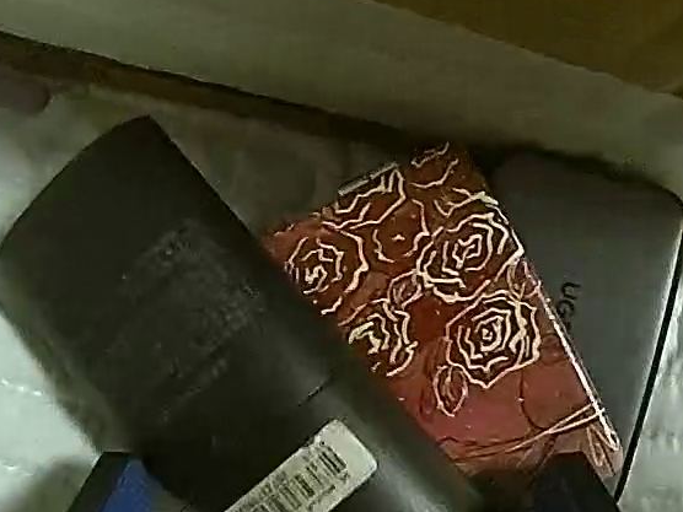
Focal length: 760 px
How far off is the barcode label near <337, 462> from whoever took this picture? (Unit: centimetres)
11.0 cm

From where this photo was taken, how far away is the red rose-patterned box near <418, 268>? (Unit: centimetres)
12.2 cm

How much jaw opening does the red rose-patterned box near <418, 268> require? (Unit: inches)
1.1 in

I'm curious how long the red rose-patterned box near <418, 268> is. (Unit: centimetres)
5.5 cm

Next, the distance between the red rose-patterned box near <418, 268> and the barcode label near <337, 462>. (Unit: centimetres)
3.4 cm

